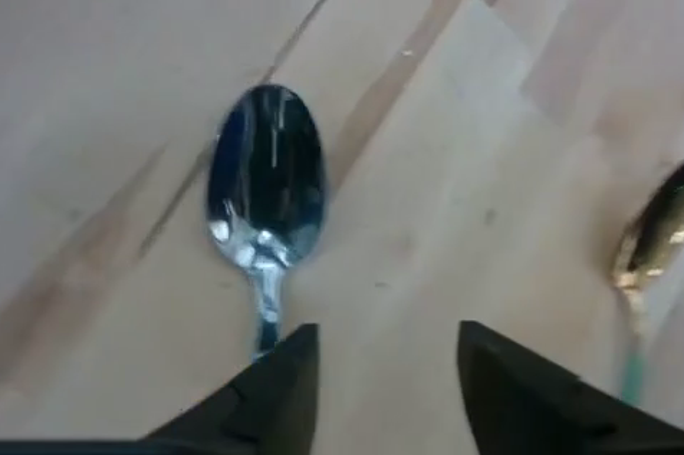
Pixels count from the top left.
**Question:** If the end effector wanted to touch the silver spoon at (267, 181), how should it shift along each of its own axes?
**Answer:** 34 mm to the left, 30 mm up, 42 mm forward

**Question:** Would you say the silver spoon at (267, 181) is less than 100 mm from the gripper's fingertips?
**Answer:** yes

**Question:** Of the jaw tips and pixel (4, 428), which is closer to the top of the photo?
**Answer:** the jaw tips

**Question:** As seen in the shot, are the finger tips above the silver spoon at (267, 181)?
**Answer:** no

